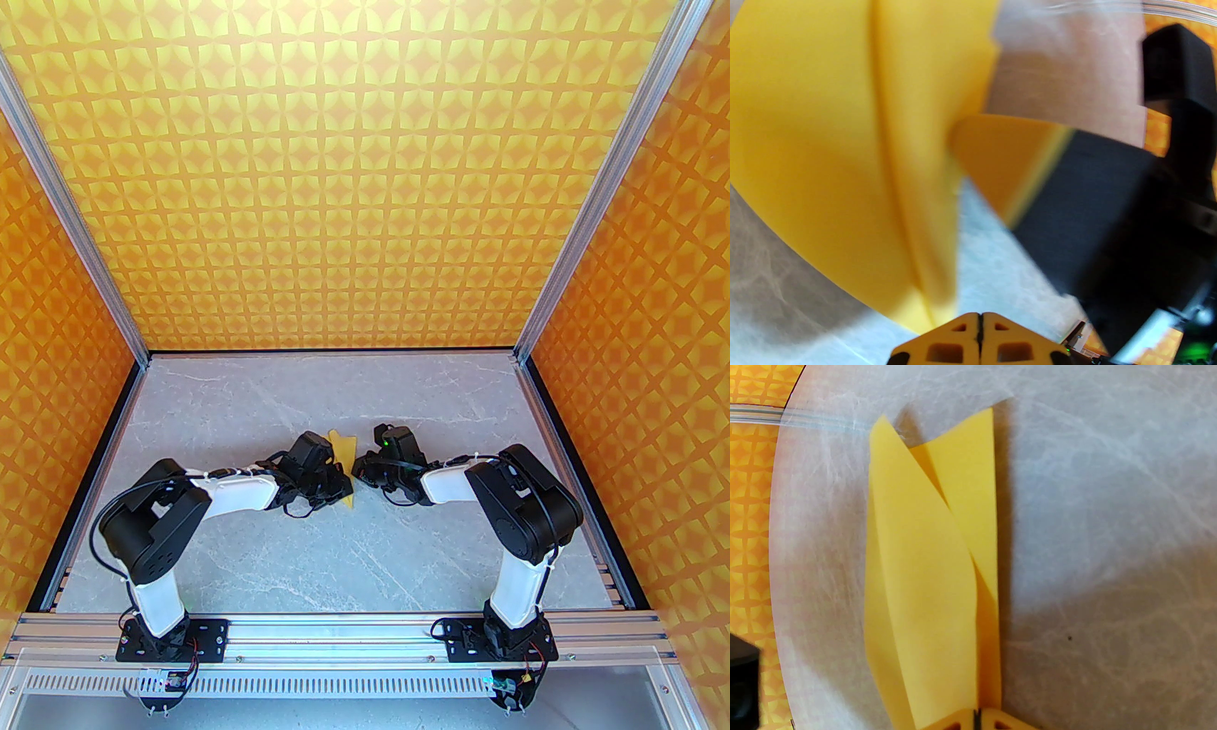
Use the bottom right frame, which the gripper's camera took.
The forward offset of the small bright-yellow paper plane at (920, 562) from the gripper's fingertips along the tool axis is 0.039 metres.
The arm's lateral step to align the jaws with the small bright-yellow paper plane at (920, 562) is 0.020 metres to the left.
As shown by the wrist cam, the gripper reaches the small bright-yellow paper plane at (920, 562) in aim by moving up.
